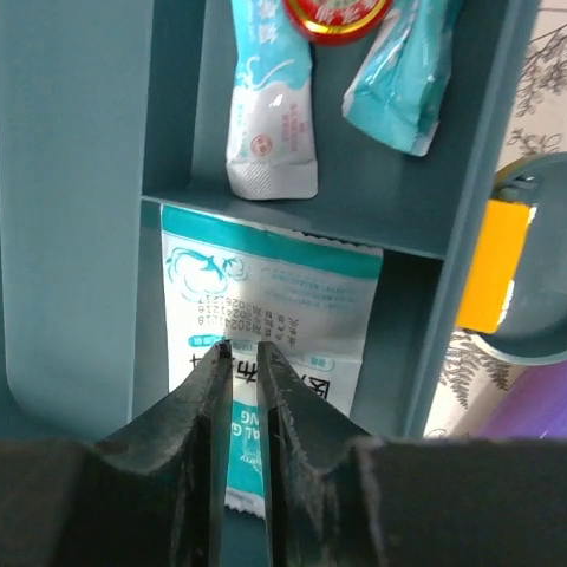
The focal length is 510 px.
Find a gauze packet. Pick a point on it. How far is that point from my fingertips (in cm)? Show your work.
Where the fingertips would meet: pixel (244, 352), depth ≈ 14.9 cm
Gauze packet: pixel (272, 164), depth ≈ 12.9 cm
Ahead = object depth - fingertip depth = 12.9 - 14.9 = -2.0 cm
Right of the fingertips ≈ 0.7 cm
Down from the fingertips ≈ -5.0 cm
Total distance = √(ahead² + right² + down²) = √((-2.0)² + 0.7² + (-5.0)²) = 5.4 cm
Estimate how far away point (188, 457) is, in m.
0.070
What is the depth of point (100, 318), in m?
0.172
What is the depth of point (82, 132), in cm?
15.6
